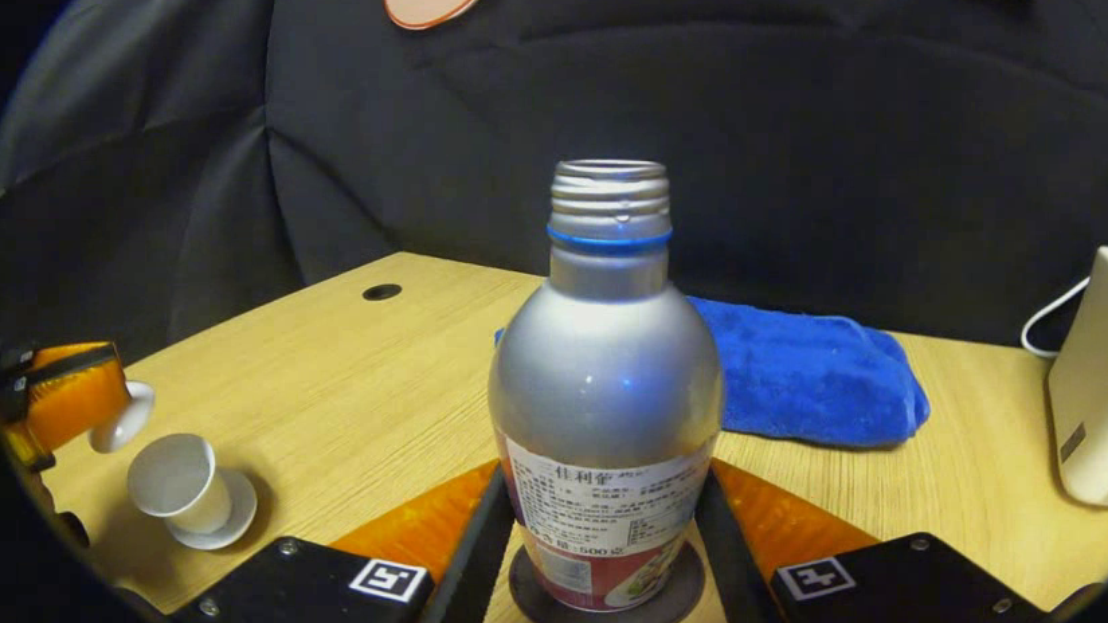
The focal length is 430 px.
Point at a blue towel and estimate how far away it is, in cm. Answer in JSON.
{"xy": [819, 377], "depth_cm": 24.4}
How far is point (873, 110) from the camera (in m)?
0.237
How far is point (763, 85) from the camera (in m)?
0.271
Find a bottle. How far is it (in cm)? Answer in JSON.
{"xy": [605, 371], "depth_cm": 8.4}
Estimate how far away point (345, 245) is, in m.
0.642
